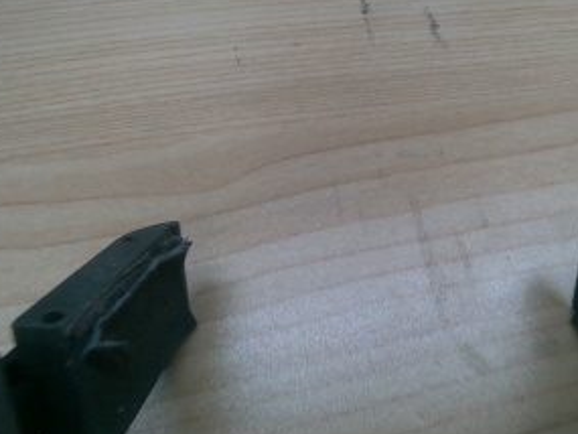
How much farther pixel (x=270, y=108) is than pixel (x=544, y=254) from the camera: 0.029 meters.
How much farther pixel (x=201, y=23) is than pixel (x=189, y=400) from the camera: 0.054 meters.
The camera depth at pixel (x=447, y=278) is 0.101 meters.
The actual distance between pixel (x=544, y=254) and pixel (x=359, y=248) is close to 0.045 meters.
Pixel (x=201, y=23) and pixel (x=189, y=400) sit about 0.117 meters from each other.
Pixel (x=528, y=258) sits 0.101 meters from the camera.
Pixel (x=528, y=258) and pixel (x=447, y=278) are 0.021 meters apart.
In this image, the depth of pixel (x=359, y=248) is roughly 0.107 meters.
